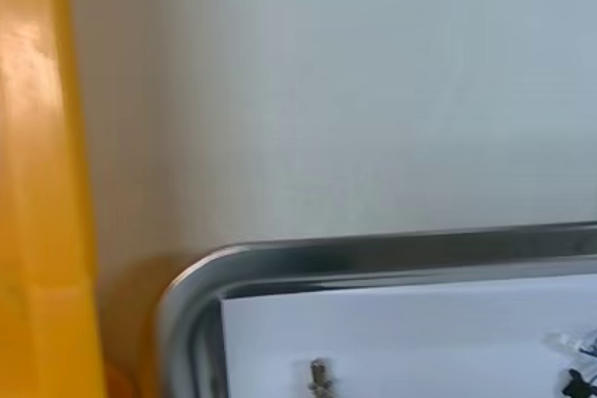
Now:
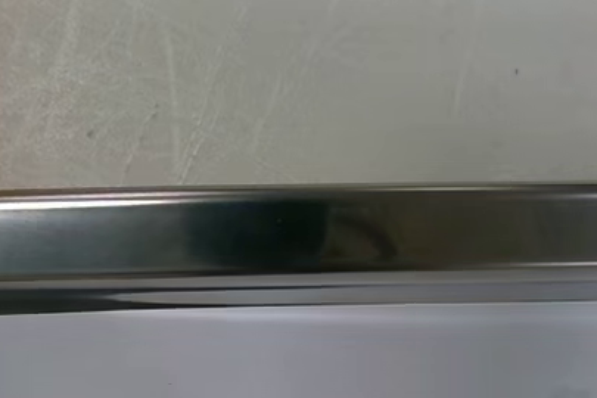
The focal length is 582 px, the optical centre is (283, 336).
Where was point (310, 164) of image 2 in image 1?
[416, 214]
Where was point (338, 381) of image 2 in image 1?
[432, 324]
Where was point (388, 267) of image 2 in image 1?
[467, 265]
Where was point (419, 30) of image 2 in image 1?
[469, 147]
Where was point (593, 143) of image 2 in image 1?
[558, 196]
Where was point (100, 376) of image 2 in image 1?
[312, 327]
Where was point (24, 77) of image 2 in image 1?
[278, 180]
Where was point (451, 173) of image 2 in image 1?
[487, 215]
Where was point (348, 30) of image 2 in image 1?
[434, 149]
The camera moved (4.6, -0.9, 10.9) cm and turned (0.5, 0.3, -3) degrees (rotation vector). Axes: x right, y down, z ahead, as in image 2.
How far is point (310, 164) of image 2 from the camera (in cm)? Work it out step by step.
Same point in image 1: (416, 214)
Lens distortion: small
Without the rotation = (416, 214) rotated by (-0.5, -0.3, 3) degrees = (419, 226)
Parallax in x = 419 - 310 = 109 px
Pixels from centre = 419 - 283 = 136 px
Depth = (focal length × move right - pixels from centre × move ahead) / parallax = (582 × 4.6 - 136 × 10.9) / 109 = (2677.2 - 1482.4) / 109 = 1194.8 / 109 = 11.0 cm
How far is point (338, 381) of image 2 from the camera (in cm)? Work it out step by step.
Same point in image 1: (432, 324)
Lens distortion: small
Without the rotation = (432, 324) rotated by (-0.5, -0.3, 3) degrees = (429, 337)
Parallax in x = 429 - 338 = 91 px
Pixels from centre = 429 - 283 = 146 px
Depth = (focal length × move right - pixels from centre × move ahead) / parallax = (582 × 4.6 - 146 × 10.9) / 91 = (2677.2 - 1591.4) / 91 = 1085.8 / 91 = 11.9 cm
